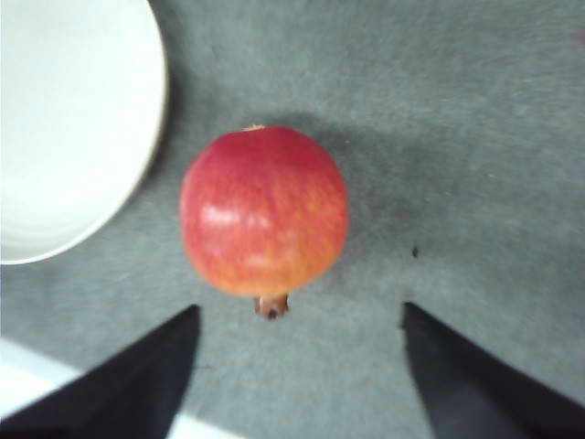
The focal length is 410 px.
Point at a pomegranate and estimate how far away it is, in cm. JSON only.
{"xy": [262, 206], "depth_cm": 15.8}
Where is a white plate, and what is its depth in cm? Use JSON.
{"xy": [84, 68], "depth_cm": 26.4}
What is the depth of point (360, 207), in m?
0.224
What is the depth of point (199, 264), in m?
0.173
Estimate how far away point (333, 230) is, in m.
0.175
